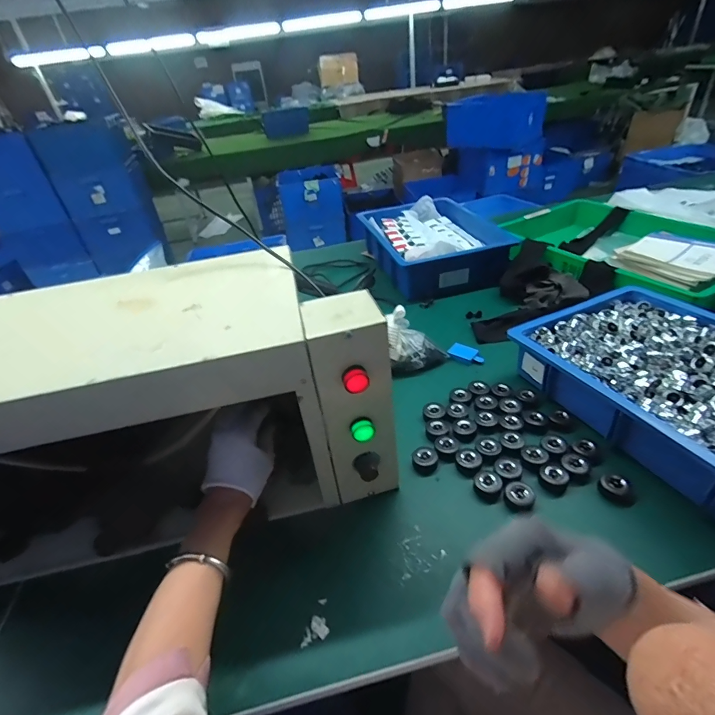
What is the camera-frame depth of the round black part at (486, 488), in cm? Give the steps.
Opposite edges: (488, 469), (488, 502)
True span across the view ≈ 4.6 cm
Apparent span = 502 - 469 = 33 px
Focal length ≈ 400 px
Distance from the camera = focal length × true span / apparent span = 400 × 4.6 / 33 = 55.8 cm
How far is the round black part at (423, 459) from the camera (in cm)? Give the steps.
Opposite edges: (425, 446), (425, 476)
True span across the view ≈ 4.5 cm
Apparent span = 476 - 446 = 30 px
Distance from the camera = focal length × true span / apparent span = 400 × 4.5 / 30 = 60.0 cm
